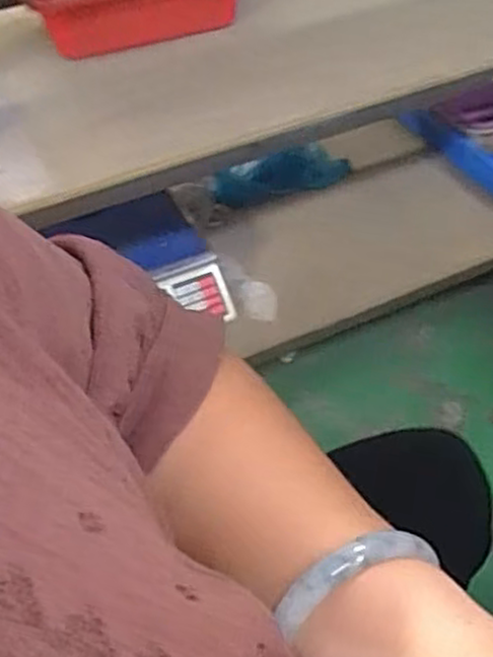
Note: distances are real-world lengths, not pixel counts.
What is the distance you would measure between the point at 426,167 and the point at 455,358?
38.0 centimetres

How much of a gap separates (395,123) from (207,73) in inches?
22.60

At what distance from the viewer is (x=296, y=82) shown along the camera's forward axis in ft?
3.407

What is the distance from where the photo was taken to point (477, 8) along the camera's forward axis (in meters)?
1.130

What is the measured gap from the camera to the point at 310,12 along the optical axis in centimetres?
120.3

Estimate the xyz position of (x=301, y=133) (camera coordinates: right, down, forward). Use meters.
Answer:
(0.071, -0.247, 0.944)

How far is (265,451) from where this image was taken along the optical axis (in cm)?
29.1

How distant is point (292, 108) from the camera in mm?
946

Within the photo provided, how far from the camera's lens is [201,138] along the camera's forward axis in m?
0.967

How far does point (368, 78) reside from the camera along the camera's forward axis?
100.5 centimetres

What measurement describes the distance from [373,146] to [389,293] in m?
0.407

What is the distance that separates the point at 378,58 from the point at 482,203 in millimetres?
426

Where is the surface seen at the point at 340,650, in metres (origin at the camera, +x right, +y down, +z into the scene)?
(0.029, 0.099, 0.231)

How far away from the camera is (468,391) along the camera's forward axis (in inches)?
51.80

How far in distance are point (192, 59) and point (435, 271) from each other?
1.696 feet

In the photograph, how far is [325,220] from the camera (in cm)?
136.9

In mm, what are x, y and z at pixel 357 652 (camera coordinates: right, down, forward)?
(34, 98, 228)

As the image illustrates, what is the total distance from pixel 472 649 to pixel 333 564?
0.049 metres
